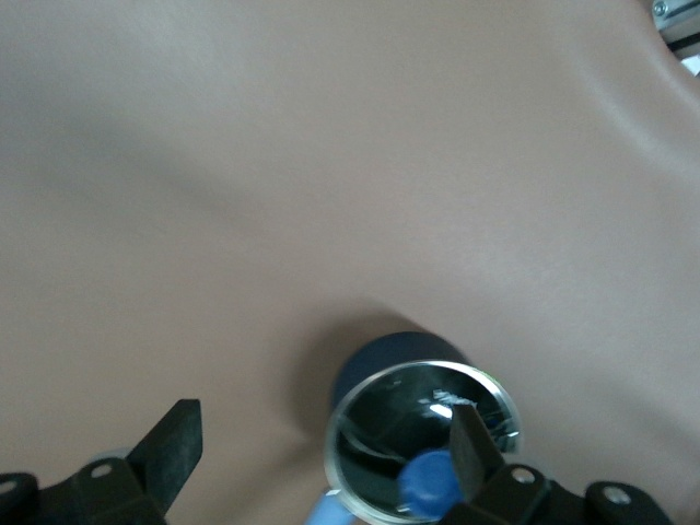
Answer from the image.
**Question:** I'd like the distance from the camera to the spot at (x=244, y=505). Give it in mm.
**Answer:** ~466 mm

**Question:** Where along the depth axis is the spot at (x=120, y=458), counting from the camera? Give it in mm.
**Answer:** ~111 mm

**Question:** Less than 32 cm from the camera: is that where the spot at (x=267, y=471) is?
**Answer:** no

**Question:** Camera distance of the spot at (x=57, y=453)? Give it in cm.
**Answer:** ~44 cm

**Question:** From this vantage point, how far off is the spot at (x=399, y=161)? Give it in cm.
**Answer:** ~40 cm

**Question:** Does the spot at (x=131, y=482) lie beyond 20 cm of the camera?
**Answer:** no

